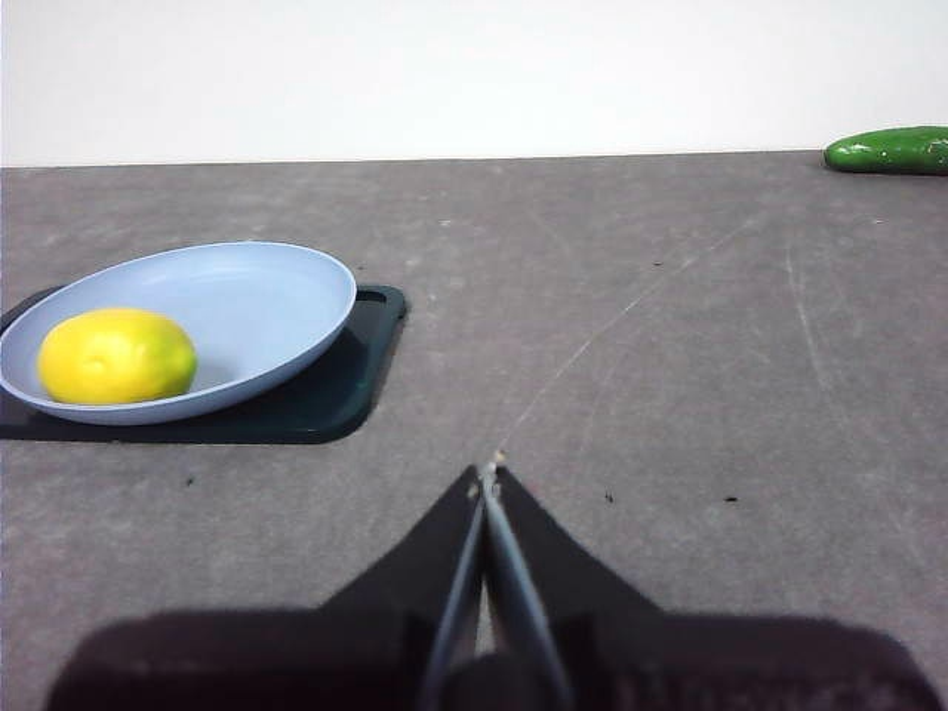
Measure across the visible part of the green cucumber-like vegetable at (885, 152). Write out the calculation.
Real size ~ 4.1 cm
Opposite edges: (885, 129), (885, 172)
Size in pixels = 172 - 129 = 43 px
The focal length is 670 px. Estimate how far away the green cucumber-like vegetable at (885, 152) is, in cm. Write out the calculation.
Distance = focal length * real size / size in pixels = 670 * 4.1 / 43 = 63.9 cm
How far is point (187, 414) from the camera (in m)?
0.331
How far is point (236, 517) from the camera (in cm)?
30.0
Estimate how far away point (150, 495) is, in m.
0.314
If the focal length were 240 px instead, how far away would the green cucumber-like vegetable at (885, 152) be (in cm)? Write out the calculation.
Distance = focal length * real size / size in pixels = 240 * 4.1 / 43 = 22.9 cm
